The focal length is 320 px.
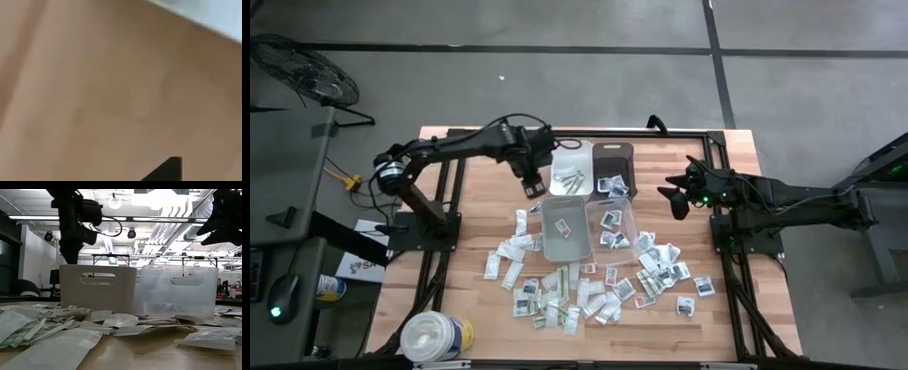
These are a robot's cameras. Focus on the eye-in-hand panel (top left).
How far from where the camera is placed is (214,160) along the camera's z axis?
0.208 meters

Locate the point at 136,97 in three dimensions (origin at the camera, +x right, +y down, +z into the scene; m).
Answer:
(0.011, 0.005, 0.217)

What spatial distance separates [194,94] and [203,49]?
0.098 feet

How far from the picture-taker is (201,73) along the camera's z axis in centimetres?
20.4

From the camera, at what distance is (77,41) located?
223 mm

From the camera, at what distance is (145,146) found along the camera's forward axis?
0.718 ft

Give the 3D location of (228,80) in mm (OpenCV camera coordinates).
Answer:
(71, -7, 200)

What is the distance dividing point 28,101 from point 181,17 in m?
0.118

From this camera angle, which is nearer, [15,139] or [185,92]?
[185,92]

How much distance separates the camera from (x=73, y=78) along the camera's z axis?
0.742 feet

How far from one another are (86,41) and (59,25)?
0.019 meters

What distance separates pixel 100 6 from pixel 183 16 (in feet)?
0.183

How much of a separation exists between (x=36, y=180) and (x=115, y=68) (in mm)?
101

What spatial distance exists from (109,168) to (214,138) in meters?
0.078

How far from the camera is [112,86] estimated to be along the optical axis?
22.0cm

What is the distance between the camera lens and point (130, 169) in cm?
22.3

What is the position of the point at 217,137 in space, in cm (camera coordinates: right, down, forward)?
(6.5, 3.1, 20.6)

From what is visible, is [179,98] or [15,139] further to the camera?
[15,139]

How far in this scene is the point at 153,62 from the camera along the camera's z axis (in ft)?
0.695

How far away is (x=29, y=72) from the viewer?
23.3cm
